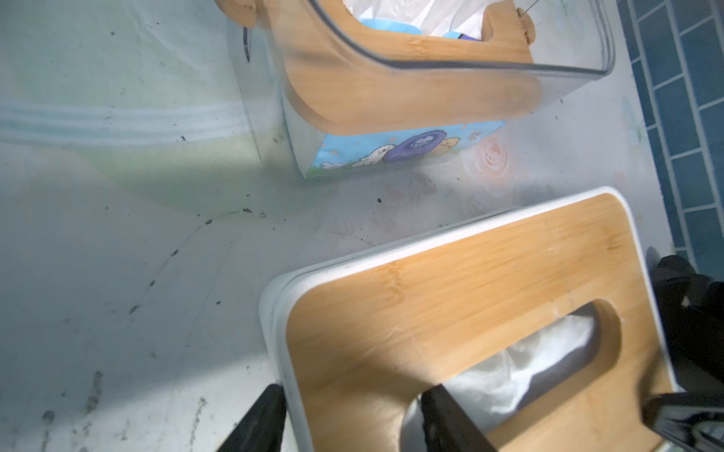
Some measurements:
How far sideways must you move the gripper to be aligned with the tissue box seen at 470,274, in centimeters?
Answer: 4.8 cm to the right
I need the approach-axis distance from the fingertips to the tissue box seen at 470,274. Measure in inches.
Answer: 1.0 in
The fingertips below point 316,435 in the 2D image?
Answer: no
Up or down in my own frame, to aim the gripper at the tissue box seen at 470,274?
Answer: up
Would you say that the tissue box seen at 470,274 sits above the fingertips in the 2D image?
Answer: yes
